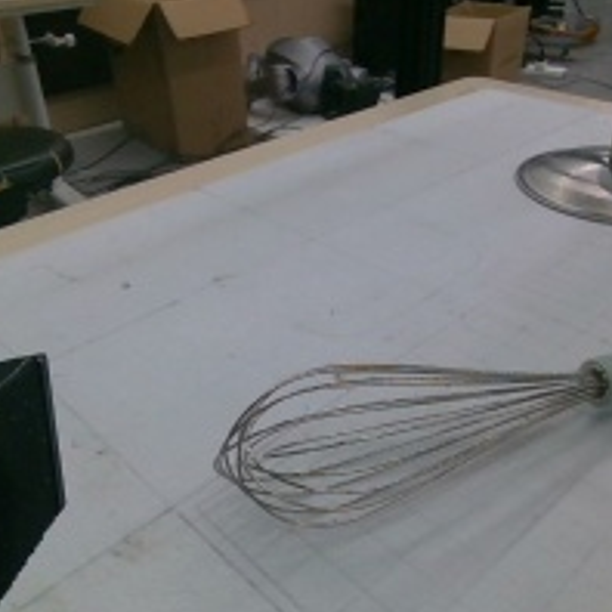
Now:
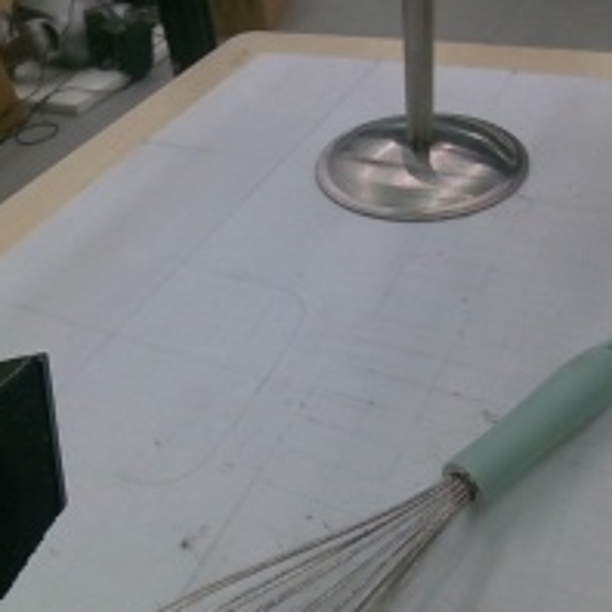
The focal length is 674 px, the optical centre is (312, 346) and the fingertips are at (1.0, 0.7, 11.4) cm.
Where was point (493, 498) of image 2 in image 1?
out of view
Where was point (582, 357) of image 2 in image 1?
out of view
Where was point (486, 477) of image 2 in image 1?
out of view
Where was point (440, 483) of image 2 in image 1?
[576, 374]
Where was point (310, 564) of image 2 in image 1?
[446, 381]
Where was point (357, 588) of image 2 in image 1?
[478, 419]
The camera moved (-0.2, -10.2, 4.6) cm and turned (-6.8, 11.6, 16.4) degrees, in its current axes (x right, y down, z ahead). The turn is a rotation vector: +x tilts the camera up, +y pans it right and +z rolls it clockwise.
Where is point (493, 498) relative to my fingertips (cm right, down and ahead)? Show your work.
In image 1: out of view, so can't triangulate
Depth ~ 28.1 cm
Right of the camera = (x - centre x) * depth / focal length = (493 - 312) * 28.1 / 674 = 7.5 cm
Down from the camera = (y - centre y) * depth / focal length = (498 - 346) * 28.1 / 674 = 6.3 cm
From the fingertips = (right, down, depth) - fingertips = (7.5, 6.3, 28.1) - (1.0, 0.7, 11.4) = (6.5, 5.6, 16.7) cm
Would closing now pinch that exact spot? no
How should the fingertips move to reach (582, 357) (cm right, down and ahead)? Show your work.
In image 1: out of view, so can't triangulate
Depth ~ 30.6 cm
Right of the camera = (x - centre x) * depth / focal length = (582 - 312) * 30.6 / 674 = 12.3 cm
Down from the camera = (y - centre y) * depth / focal length = (357 - 346) * 30.6 / 674 = 0.5 cm
From the fingertips = (right, down, depth) - fingertips = (12.3, 0.5, 30.6) - (1.0, 0.7, 11.4) = (11.3, -0.2, 19.2) cm
Would closing now pinch that exact spot? no
